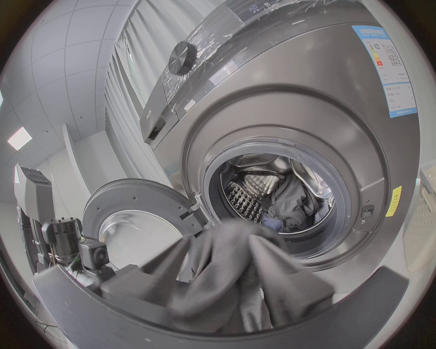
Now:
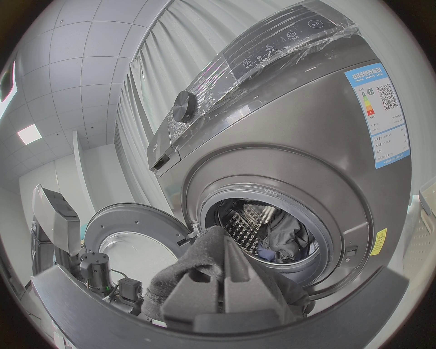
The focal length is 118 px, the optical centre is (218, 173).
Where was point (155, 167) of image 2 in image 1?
[150, 137]
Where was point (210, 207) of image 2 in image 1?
[214, 171]
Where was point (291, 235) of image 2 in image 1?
[298, 202]
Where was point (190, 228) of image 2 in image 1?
[193, 200]
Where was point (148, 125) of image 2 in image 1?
[138, 103]
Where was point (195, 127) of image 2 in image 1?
[195, 77]
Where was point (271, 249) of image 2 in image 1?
[277, 218]
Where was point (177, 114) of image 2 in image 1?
[173, 66]
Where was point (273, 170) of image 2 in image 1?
[288, 116]
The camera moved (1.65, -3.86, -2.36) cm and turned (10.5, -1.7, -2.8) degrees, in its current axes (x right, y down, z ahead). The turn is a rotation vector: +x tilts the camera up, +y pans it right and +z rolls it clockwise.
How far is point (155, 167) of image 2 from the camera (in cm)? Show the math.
Match in image 1: (150, 137)
Lens distortion: too large to triangulate
Depth ≈ 37.1 cm
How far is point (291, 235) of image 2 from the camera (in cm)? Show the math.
Match in image 1: (298, 202)
Lens distortion: too large to triangulate
Depth ≈ 29.4 cm
